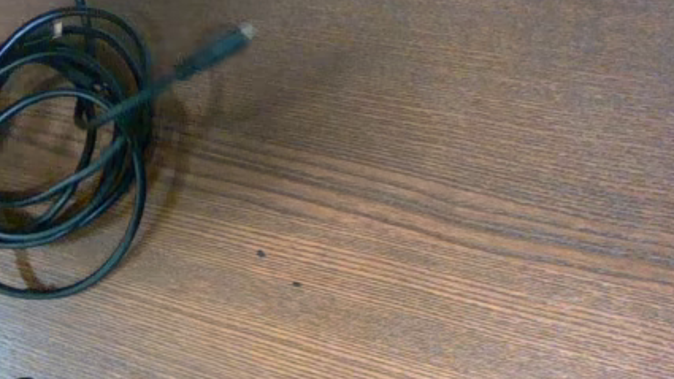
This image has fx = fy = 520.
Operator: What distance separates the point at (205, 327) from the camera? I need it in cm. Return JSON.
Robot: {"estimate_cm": 26.9}
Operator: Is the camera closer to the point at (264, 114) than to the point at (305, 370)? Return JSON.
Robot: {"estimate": false}
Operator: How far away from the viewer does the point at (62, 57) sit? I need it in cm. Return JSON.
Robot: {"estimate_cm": 30.4}
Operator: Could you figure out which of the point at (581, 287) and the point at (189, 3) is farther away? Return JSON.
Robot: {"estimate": "point at (189, 3)"}
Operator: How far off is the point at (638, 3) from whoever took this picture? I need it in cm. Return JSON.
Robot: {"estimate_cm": 29.1}
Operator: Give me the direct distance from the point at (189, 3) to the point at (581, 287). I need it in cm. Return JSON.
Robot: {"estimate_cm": 27.8}
